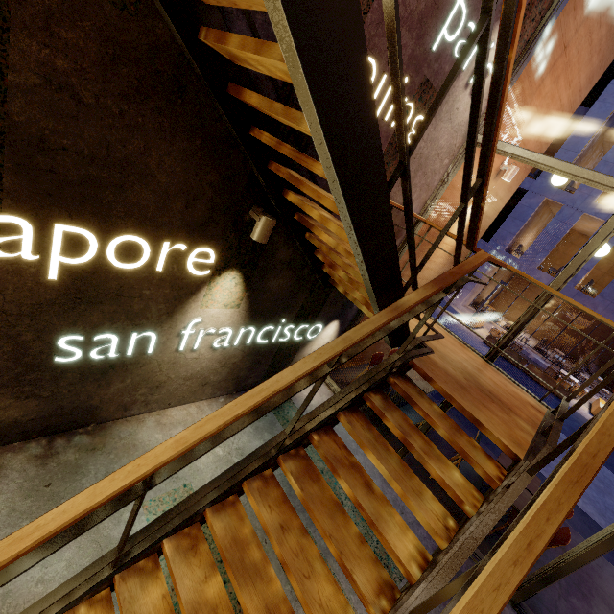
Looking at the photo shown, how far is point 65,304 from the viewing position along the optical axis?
95.1 inches

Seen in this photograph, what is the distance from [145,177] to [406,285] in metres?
2.23

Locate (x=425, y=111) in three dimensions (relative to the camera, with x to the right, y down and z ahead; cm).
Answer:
(133, -220, 346)

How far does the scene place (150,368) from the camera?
3355mm

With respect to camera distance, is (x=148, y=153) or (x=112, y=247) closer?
(x=148, y=153)

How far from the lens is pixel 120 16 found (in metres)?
1.67

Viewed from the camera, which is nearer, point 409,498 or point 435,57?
point 409,498

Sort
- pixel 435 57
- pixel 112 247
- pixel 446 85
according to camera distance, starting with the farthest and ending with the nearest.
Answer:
pixel 435 57
pixel 112 247
pixel 446 85

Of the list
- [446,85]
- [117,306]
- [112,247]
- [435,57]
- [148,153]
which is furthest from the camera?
[435,57]

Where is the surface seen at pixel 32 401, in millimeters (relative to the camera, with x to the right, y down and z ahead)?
(-2466, 848, 2754)

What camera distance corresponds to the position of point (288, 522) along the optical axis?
7.03 feet

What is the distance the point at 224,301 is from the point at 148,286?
847 mm

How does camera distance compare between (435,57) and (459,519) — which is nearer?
(435,57)

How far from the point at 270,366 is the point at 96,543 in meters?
2.75

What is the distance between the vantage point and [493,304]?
2498 centimetres

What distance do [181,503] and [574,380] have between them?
18808 millimetres

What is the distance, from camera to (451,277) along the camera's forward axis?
7.55 feet

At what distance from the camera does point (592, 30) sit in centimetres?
445

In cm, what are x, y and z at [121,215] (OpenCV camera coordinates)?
(-137, -68, 227)

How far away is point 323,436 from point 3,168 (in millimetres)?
2742

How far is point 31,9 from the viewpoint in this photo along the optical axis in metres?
1.48

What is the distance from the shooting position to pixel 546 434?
9.27 ft

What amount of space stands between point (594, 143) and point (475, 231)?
21245 millimetres
